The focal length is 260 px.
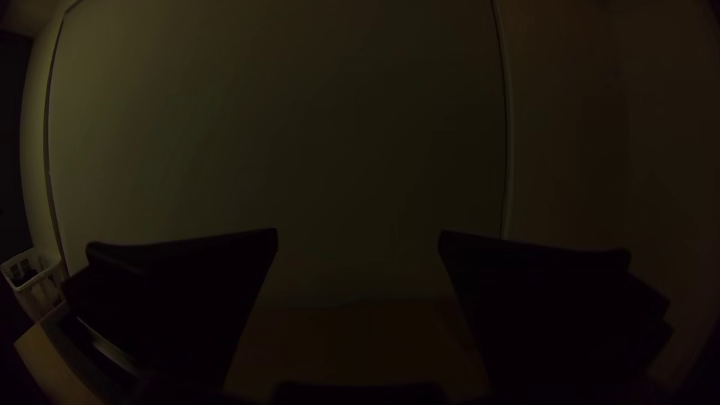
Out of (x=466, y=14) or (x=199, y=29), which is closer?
(x=199, y=29)

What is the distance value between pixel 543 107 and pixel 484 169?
0.248 metres

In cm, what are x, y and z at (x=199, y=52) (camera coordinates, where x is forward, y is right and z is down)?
(54.8, -43.4, -32.4)

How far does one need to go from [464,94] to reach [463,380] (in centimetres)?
67.9

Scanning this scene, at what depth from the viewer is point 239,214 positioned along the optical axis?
605 millimetres

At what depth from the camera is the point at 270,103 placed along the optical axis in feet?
1.927

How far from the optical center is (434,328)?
50.4 centimetres

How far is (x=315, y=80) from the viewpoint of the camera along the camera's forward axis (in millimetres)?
594

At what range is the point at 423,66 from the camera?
24.35 inches

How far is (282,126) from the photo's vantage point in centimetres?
59.6

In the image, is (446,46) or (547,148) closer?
(547,148)

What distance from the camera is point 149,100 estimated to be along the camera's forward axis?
54.0 centimetres

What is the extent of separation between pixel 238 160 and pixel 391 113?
0.399 m

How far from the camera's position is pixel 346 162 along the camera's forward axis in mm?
622

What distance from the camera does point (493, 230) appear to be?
69.8cm

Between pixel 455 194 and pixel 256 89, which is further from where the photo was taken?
pixel 455 194

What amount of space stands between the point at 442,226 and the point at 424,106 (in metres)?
0.325

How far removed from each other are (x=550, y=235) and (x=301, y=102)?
2.422 ft

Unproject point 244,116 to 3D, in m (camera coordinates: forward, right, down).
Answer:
(0.583, -0.280, -0.135)

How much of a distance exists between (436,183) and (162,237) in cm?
80.7

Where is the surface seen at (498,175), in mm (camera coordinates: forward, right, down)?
(679, 410, 14)
